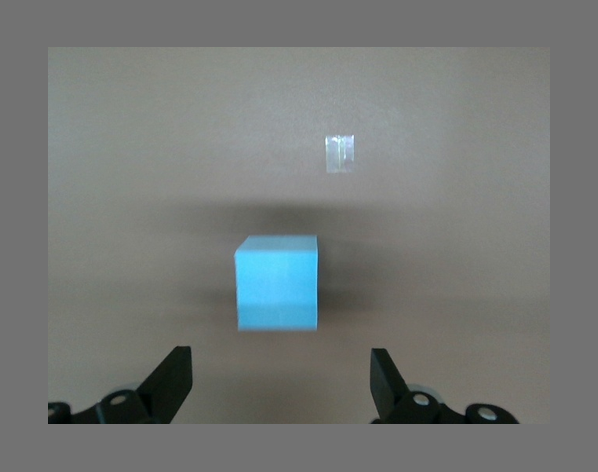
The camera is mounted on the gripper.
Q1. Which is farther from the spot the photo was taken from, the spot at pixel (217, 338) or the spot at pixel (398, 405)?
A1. The spot at pixel (217, 338).

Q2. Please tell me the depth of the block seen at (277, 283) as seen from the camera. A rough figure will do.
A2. Approx. 23 cm.

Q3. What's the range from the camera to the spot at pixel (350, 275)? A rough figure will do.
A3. Approx. 29 cm.

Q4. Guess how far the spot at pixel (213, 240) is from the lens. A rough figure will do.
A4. Approx. 28 cm.

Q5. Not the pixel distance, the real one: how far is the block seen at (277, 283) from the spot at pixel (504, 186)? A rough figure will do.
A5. Approx. 21 cm.

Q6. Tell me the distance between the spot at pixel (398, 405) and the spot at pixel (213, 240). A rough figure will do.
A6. Approx. 22 cm.

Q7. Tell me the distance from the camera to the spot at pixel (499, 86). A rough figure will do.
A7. Approx. 25 cm.

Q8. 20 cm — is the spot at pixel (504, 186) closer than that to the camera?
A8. No.

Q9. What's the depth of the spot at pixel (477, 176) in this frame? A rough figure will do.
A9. Approx. 26 cm.

